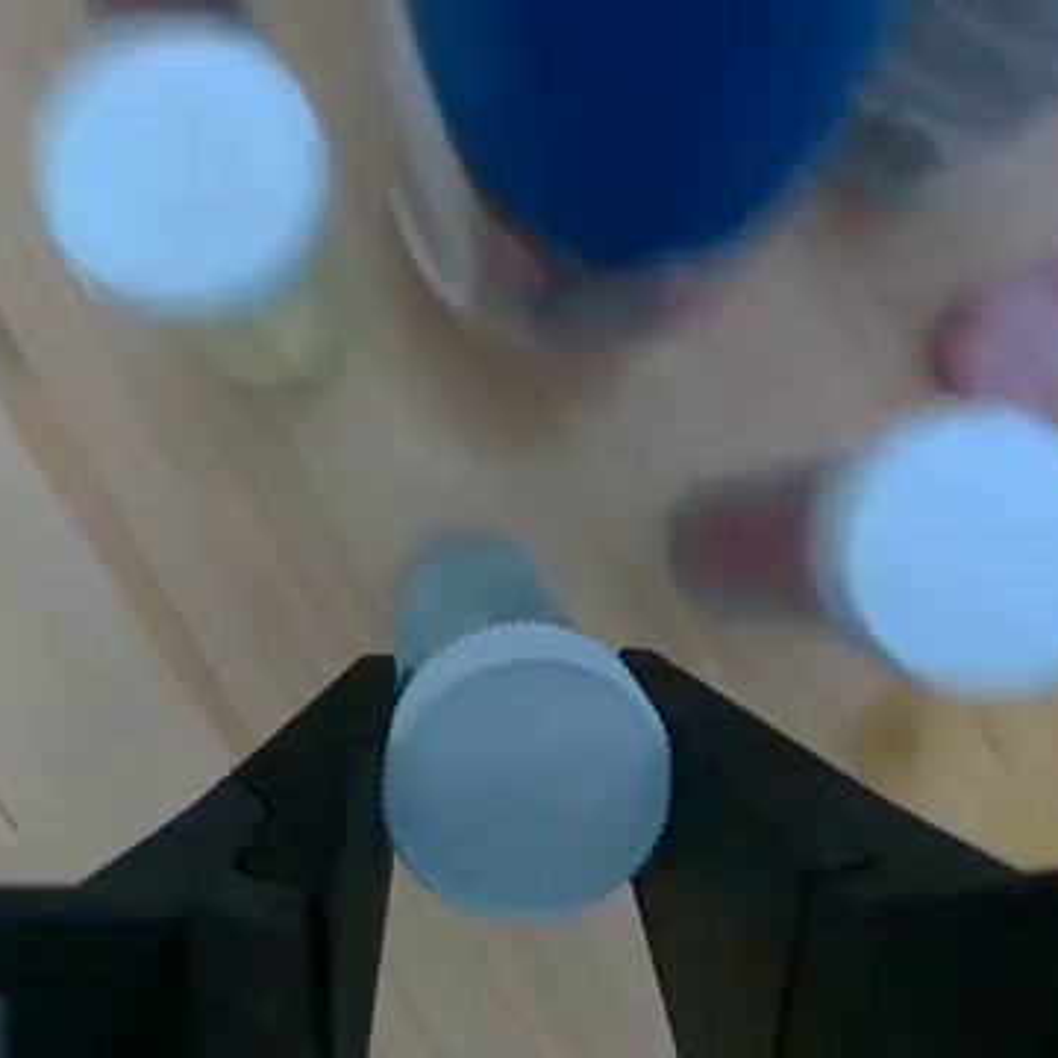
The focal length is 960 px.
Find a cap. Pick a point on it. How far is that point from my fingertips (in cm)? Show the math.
Where the fingertips would meet: pixel (499, 694), depth: about 10.9 cm
Cap: pixel (527, 736), depth: about 8.5 cm
Ahead = object depth - fingertip depth = 8.5 - 10.9 = -2.4 cm
Right of the fingertips: about 0.0 cm
Down from the fingertips: about 0.0 cm
Distance = sqrt(ahead^2 + right^2 + down^2) = sqrt((-2.4)^2 + 0.0^2 + 0.0^2) = 2.4 cm
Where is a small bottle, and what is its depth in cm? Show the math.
Position in the image: (938, 542)
Opposite edges: (865, 648), (956, 406)
Span in pixels = sqrt((956 - 865)^2 + (648 - 406)^2) = 259 px
Real span: about 2.3 cm
Distance = focal length * real span / span in pixels = 960 * 2.3 / 259 = 8.5 cm
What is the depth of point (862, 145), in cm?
13.0
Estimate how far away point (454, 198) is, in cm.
8.9
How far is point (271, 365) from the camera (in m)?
0.141
